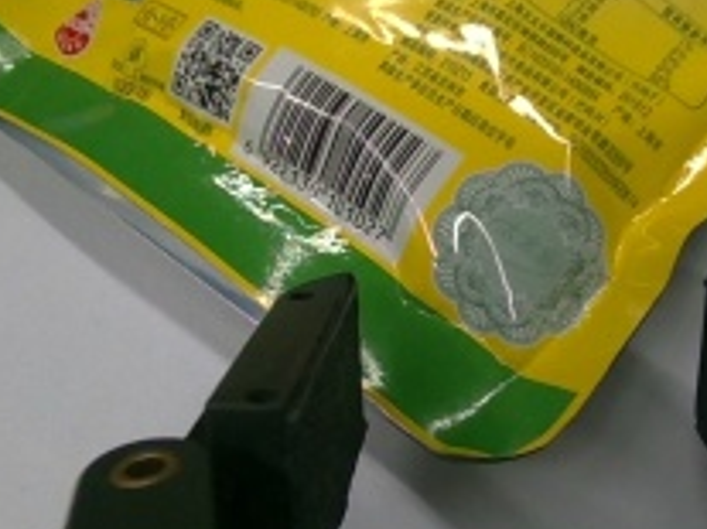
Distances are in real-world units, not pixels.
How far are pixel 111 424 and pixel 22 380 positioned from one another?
0.070 ft

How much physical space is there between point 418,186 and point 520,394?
0.141 feet

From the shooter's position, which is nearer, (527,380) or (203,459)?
(203,459)

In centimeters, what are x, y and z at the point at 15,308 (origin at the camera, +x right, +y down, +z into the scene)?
(-6.4, 0.9, 15.4)

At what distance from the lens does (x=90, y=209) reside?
161 millimetres

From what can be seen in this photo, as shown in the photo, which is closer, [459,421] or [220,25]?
[459,421]

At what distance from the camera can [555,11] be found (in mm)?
127

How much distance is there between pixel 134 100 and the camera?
0.14 m

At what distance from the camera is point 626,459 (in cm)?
11.0

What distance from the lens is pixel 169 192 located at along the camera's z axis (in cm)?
13.7

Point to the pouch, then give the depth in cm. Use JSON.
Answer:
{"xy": [466, 35], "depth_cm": 12.8}

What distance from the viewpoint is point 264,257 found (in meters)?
0.12

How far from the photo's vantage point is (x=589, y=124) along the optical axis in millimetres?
120

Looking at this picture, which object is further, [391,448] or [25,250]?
[25,250]

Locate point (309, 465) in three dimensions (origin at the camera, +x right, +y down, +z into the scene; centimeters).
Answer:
(-0.4, 1.9, 7.1)

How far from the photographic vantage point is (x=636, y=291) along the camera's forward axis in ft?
0.33

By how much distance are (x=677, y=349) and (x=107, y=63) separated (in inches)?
4.59
